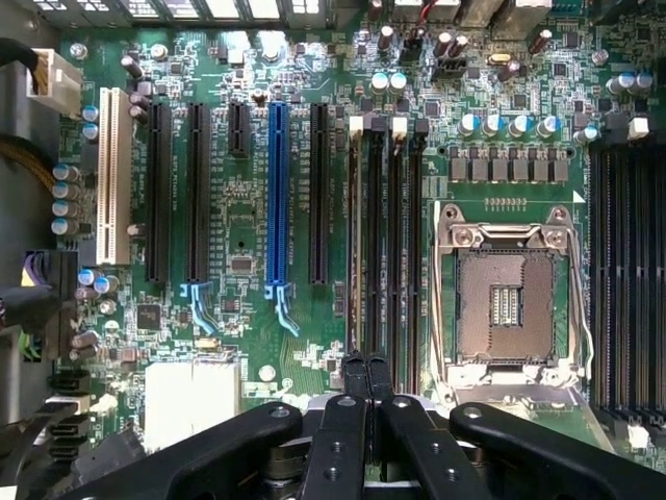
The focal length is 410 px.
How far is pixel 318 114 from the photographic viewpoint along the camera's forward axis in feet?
0.659

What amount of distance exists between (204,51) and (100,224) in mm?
103

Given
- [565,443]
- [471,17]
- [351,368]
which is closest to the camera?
[565,443]

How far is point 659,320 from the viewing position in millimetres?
206

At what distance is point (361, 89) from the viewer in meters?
0.210

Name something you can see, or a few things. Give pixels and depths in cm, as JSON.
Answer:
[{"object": "cpu socket", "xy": [508, 301], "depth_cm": 20.7}, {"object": "motherboard", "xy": [302, 354], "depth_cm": 20.9}]

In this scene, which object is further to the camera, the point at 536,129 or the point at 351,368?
the point at 536,129

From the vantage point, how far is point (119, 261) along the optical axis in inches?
7.78

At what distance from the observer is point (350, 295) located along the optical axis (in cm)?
20.7

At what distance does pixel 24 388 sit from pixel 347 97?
0.705 ft

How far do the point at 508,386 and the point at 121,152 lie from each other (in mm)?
224

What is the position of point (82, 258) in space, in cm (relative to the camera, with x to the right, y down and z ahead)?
(-12.6, 0.2, 20.5)

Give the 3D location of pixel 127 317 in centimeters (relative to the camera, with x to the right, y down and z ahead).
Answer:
(-10.5, 3.2, 20.9)

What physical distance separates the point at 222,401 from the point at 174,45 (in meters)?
0.184

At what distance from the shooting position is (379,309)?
0.676 feet

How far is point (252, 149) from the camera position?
0.692ft

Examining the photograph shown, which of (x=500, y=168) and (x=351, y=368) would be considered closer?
(x=351, y=368)

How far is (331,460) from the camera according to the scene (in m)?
0.081
